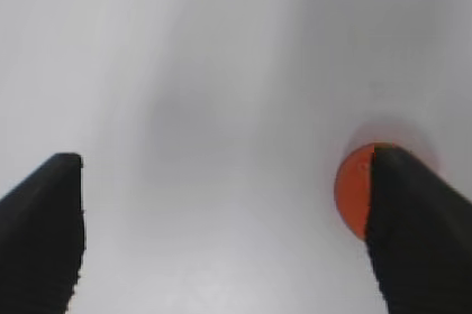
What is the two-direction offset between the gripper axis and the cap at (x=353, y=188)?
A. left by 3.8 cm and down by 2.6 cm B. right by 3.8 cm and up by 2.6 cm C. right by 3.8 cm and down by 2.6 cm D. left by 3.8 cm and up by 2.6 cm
C. right by 3.8 cm and down by 2.6 cm
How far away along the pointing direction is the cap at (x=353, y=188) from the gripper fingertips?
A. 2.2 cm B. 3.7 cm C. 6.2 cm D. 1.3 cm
B. 3.7 cm
